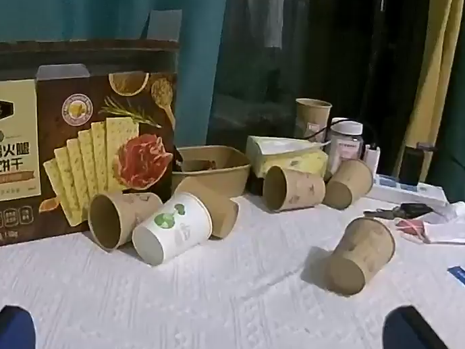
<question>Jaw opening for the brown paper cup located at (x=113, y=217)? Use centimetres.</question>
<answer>8.3</answer>
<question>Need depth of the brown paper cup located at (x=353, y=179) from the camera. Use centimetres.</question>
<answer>68.2</answer>
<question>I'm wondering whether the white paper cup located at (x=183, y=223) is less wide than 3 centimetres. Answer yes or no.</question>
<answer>No</answer>
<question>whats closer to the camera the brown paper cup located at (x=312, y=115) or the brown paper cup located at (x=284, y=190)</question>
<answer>brown paper cup located at (x=284, y=190)</answer>
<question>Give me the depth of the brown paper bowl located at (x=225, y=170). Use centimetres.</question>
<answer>67.8</answer>
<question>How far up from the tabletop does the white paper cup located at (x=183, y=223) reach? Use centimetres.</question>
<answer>6.5</answer>
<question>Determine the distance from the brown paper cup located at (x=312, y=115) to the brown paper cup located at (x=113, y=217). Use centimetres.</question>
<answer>47.0</answer>
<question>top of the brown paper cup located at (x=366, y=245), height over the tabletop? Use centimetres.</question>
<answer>7.0</answer>
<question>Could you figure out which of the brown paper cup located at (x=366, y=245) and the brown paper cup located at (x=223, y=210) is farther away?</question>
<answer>brown paper cup located at (x=223, y=210)</answer>
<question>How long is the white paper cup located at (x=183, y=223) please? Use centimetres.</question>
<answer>10.3</answer>
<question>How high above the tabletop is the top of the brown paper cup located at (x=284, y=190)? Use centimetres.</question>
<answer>6.5</answer>
